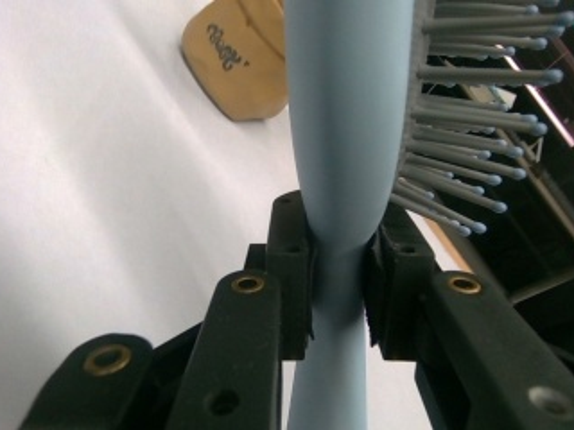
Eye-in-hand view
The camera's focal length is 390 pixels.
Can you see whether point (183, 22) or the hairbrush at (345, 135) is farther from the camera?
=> Point (183, 22)
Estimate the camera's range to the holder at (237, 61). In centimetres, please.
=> 24.5 cm
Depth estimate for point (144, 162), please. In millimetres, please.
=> 195 mm
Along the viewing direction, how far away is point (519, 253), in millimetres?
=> 1560 mm
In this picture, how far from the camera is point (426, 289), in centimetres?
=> 7.4 cm
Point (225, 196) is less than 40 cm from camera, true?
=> Yes
